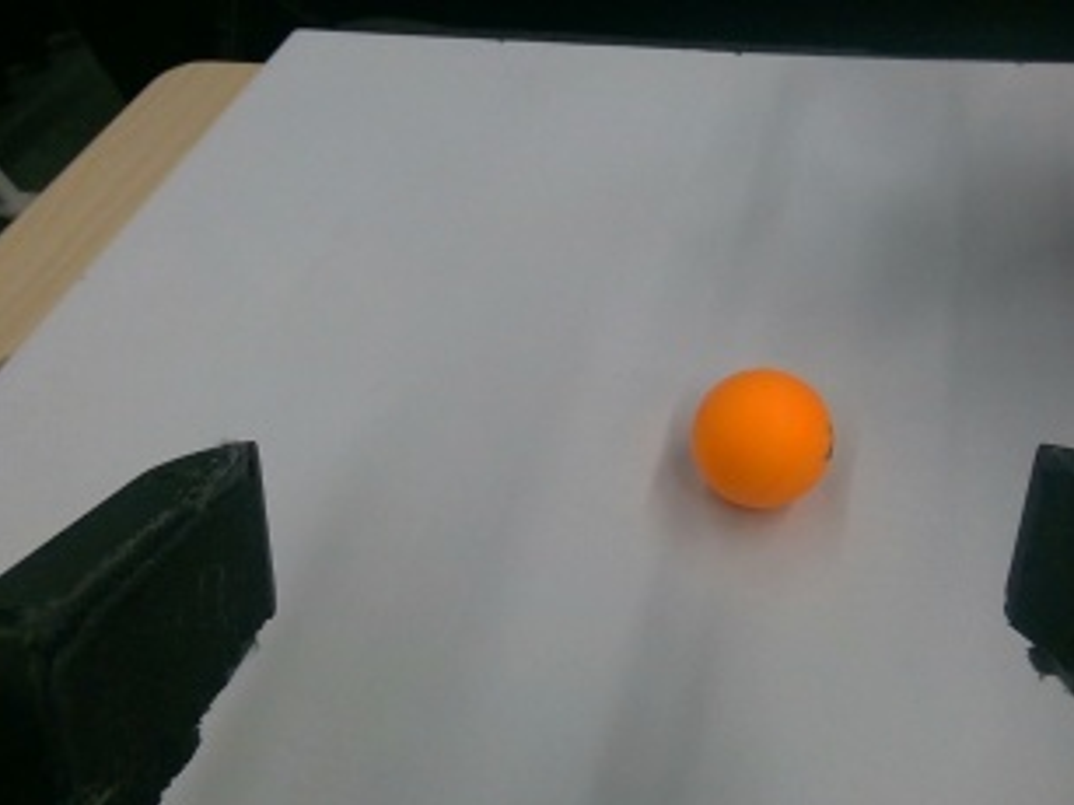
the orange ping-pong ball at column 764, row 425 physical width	0.037 m
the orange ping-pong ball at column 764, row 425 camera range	0.204 m
